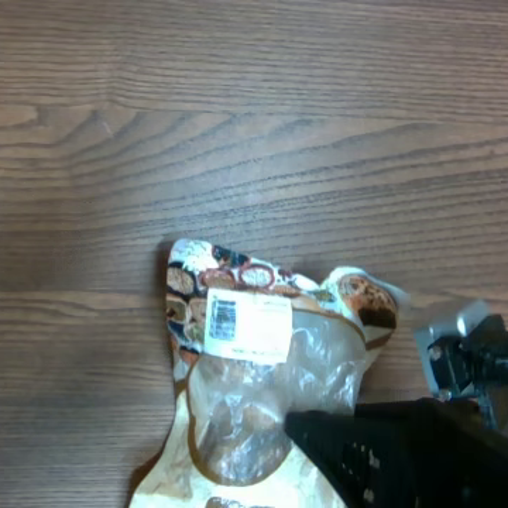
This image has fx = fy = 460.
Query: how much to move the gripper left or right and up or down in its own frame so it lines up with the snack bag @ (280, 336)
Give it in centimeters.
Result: Right by 5.4 cm, then down by 8.9 cm.
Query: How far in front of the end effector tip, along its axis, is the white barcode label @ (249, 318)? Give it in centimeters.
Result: About 15.4 cm.
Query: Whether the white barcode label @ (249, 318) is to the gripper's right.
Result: Yes.
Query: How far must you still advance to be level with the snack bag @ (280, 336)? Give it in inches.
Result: About 5.9 in.
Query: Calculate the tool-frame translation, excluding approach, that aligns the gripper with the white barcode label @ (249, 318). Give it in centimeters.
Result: Right by 3.6 cm, then down by 7.8 cm.
